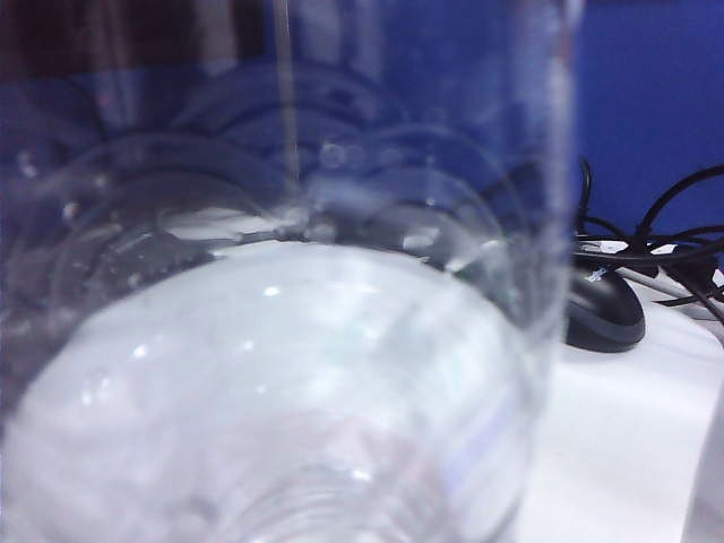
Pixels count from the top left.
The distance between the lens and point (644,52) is 42 centimetres.
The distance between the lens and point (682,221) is 42 centimetres.
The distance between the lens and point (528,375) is 25 centimetres.
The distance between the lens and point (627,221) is 46 centimetres.
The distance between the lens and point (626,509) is 19 centimetres.
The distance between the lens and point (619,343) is 26 centimetres.
